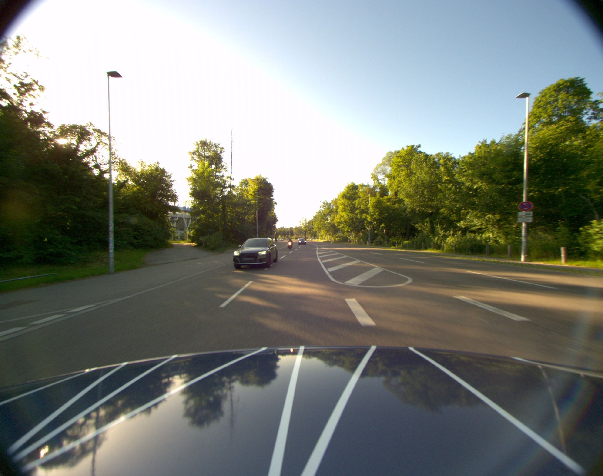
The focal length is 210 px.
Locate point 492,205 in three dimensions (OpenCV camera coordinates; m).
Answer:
(15.99, -2.92, 17.84)

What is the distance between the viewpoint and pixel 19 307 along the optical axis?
19.3ft

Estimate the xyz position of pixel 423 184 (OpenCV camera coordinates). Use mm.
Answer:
(13016, -5981, 22868)

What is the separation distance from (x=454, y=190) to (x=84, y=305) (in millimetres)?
26280

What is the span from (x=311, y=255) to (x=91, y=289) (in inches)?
595

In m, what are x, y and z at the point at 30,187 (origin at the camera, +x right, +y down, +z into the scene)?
(-13.58, -2.61, 10.55)

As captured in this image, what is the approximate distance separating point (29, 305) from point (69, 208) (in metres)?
8.68

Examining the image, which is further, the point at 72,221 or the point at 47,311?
the point at 72,221

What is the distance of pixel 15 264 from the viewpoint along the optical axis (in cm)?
1133

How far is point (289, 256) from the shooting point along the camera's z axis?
19.7m

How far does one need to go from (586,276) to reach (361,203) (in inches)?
1725

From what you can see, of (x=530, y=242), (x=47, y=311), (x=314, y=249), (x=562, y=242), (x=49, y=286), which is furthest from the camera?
(x=314, y=249)

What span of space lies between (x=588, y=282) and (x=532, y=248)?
8.70 m

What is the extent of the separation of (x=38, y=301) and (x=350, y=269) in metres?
11.3

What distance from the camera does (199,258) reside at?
65.8ft

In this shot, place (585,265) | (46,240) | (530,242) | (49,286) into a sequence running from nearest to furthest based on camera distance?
(49,286) < (585,265) < (46,240) < (530,242)

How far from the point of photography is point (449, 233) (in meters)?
22.2

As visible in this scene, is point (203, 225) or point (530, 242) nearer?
point (530, 242)

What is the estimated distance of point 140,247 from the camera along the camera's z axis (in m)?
21.8

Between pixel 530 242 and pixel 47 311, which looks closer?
pixel 47 311

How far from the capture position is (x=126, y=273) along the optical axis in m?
11.7

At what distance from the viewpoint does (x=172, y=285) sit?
8.29 metres

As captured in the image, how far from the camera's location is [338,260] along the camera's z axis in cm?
1510
